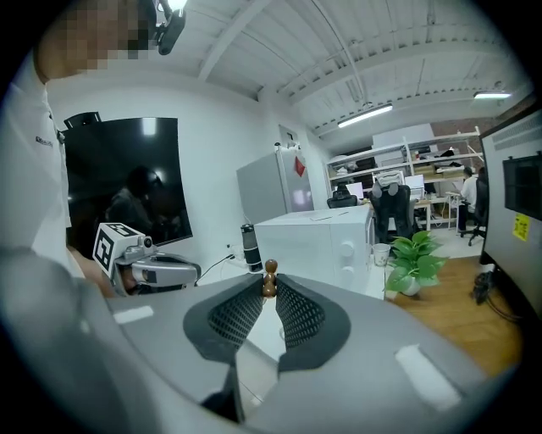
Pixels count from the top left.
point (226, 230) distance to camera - 118.7 centimeters
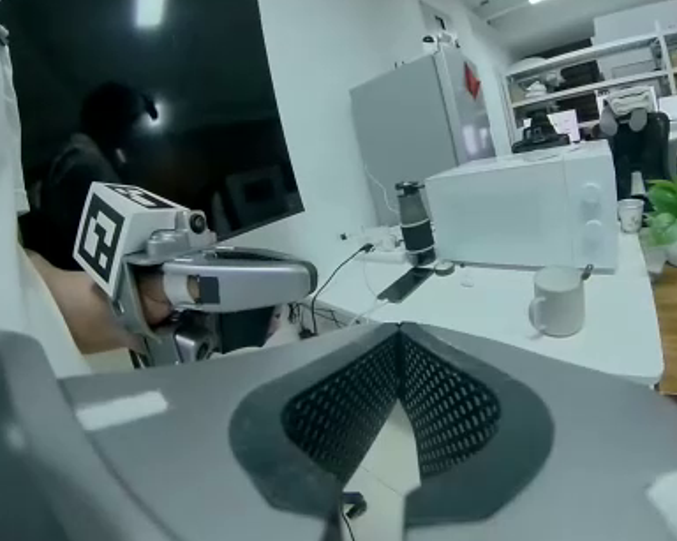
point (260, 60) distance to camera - 59.8 centimeters
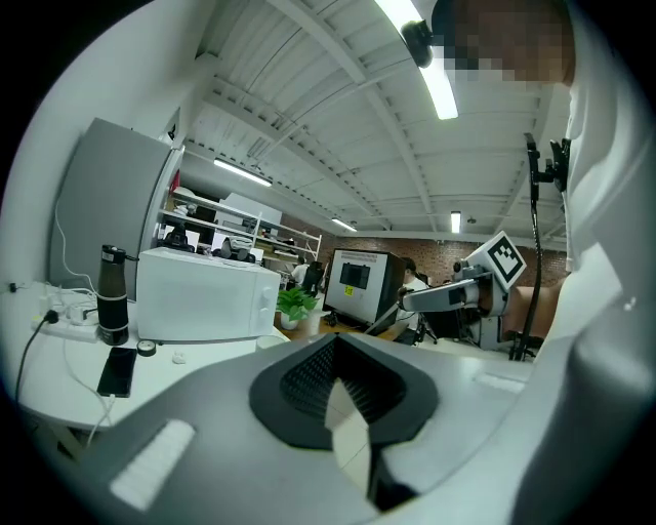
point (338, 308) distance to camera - 99.5 centimeters
